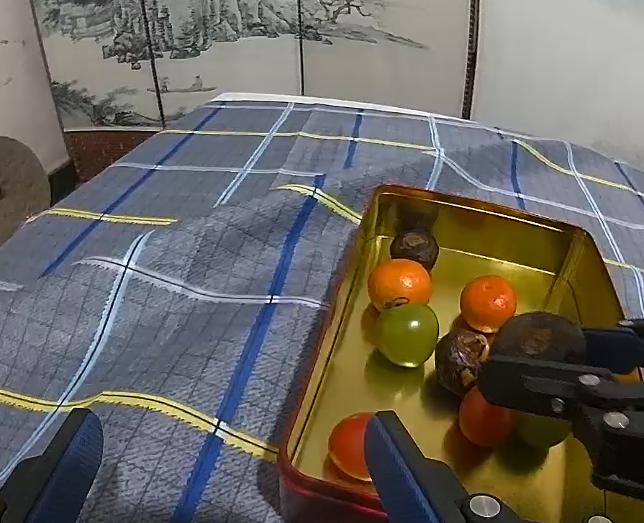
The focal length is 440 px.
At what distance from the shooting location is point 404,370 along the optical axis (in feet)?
0.81

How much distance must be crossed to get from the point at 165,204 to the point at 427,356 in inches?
10.82

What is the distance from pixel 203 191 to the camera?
41.0cm

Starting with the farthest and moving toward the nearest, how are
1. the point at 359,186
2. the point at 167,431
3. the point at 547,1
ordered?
the point at 547,1, the point at 359,186, the point at 167,431

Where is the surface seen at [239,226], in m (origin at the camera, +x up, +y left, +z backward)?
(0.025, 0.059, -0.314)

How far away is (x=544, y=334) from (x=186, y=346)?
18.5 centimetres

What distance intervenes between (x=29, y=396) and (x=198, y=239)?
15.4 cm

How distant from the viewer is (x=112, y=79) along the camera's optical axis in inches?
51.63

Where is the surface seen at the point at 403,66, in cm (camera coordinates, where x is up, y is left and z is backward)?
(45.7, -20.8, -96.6)

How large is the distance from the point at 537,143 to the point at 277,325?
45.6 centimetres

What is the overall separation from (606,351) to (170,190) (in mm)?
387

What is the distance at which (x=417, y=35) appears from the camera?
2.962ft

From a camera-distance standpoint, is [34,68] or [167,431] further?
[34,68]

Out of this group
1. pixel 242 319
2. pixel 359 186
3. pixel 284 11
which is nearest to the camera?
pixel 242 319

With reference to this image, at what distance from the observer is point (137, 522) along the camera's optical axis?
145mm

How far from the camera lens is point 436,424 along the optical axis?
0.22m

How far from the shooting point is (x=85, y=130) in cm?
147.4

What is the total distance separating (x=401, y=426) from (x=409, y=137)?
493mm

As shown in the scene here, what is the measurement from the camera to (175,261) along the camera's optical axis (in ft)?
0.94

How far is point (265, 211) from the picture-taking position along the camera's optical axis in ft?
1.07

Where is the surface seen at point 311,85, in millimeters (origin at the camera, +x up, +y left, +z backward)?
(491, 14, -1168)

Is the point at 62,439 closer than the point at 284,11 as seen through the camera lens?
Yes

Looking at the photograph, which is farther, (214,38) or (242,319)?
(214,38)
